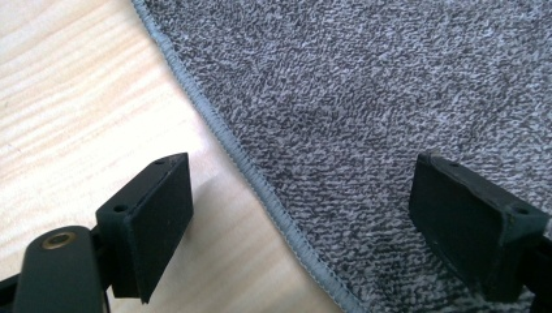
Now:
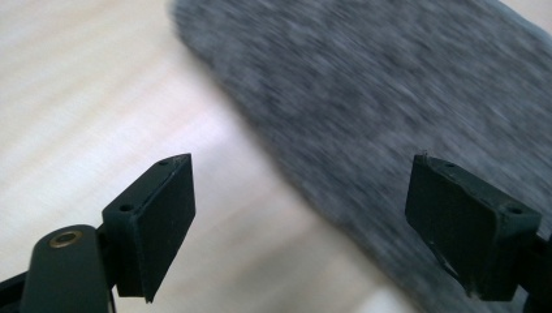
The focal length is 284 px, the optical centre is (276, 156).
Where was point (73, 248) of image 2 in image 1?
on the gripper
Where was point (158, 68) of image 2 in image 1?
out of view
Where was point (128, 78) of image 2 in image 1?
out of view
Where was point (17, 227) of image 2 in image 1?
[64, 70]
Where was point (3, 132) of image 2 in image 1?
out of view
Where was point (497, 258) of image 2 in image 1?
on the gripper
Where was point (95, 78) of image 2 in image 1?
out of view
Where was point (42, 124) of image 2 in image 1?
out of view
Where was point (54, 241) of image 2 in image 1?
on the gripper
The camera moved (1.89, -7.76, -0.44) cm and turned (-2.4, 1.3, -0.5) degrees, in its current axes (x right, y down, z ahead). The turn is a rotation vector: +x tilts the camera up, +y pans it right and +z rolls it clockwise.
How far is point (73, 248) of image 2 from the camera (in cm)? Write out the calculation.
In image 1: it moves with the camera, so can't triangulate
Depth by eye ≈ 5.9 cm
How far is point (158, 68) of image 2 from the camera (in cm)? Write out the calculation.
In image 1: out of view, so can't triangulate
Depth by eye ≈ 15.4 cm
